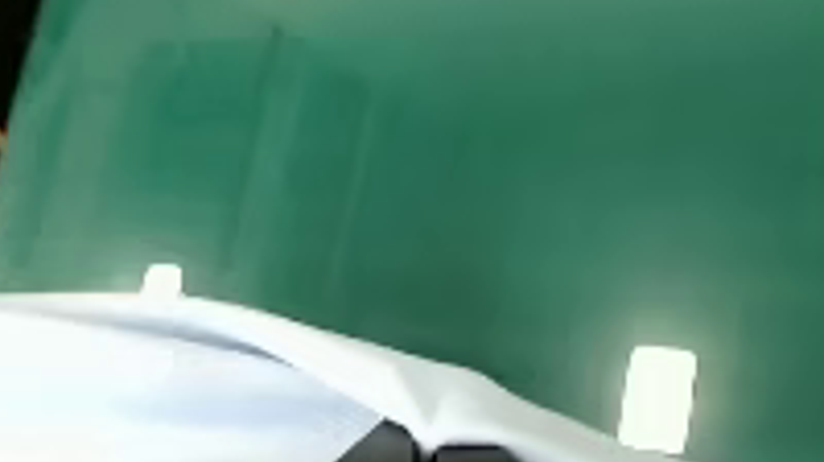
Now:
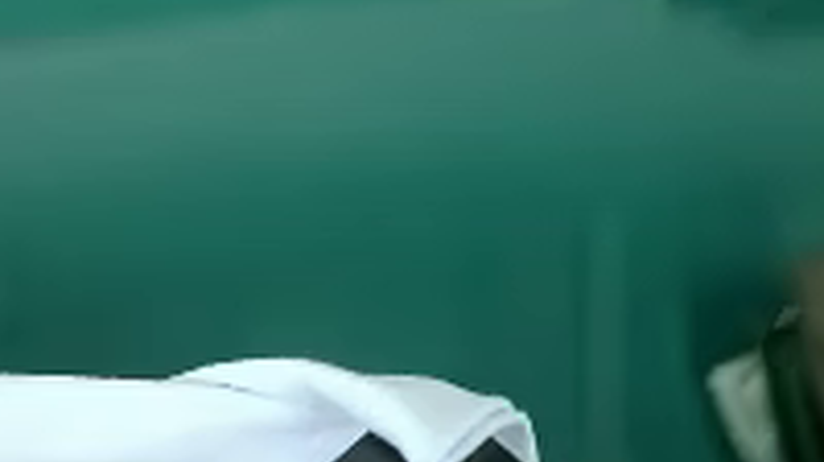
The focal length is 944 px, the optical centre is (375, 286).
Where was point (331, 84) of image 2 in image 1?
out of view
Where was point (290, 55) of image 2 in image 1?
out of view
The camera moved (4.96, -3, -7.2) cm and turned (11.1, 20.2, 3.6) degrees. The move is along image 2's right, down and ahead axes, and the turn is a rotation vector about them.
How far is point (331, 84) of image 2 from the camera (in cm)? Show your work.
Same point in image 1: out of view, so can't triangulate
Depth by eye: about 67.4 cm
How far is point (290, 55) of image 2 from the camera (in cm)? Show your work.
Same point in image 1: out of view, so can't triangulate
Depth by eye: about 68.7 cm
